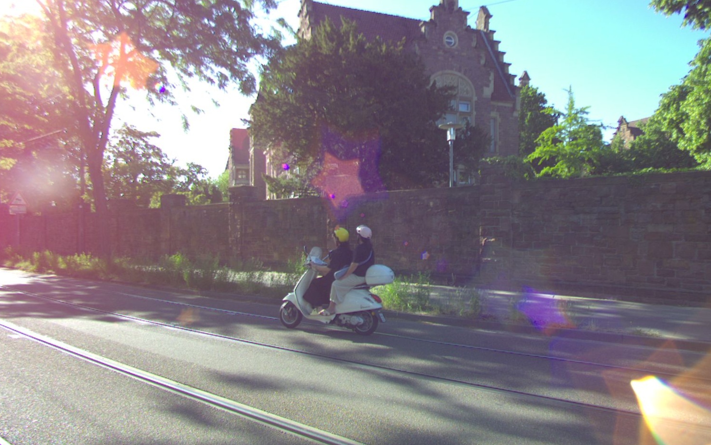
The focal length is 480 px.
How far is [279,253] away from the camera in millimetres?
15194

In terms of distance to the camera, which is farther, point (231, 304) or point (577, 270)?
point (231, 304)

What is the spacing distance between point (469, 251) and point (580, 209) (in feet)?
8.46

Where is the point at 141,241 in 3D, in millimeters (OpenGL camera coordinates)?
(-9292, -784, -21295)

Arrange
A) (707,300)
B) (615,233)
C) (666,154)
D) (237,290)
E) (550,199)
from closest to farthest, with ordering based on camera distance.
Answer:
(707,300) → (615,233) → (550,199) → (237,290) → (666,154)

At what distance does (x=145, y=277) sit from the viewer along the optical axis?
13.7 meters

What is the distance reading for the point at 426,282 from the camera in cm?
651

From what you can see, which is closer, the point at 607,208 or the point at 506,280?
the point at 607,208

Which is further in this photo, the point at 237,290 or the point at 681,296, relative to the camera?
the point at 237,290

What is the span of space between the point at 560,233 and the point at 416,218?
11.4 ft

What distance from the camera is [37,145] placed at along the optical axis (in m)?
37.2

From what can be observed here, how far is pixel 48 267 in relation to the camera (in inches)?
746

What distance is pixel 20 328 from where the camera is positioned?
7.89 metres

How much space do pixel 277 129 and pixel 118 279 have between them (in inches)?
313

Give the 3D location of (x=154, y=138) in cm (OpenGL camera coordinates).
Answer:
(-1870, 765, -4551)

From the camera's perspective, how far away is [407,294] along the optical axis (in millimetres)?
6717

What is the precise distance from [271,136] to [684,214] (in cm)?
1451

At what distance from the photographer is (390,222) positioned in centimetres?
1235

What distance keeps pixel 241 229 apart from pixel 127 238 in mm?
8583

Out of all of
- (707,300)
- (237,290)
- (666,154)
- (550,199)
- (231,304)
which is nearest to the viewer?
(707,300)

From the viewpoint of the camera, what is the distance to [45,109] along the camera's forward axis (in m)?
36.2

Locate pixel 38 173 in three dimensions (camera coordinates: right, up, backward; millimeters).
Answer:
(-25728, 3897, -40175)

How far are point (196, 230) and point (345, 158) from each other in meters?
6.87
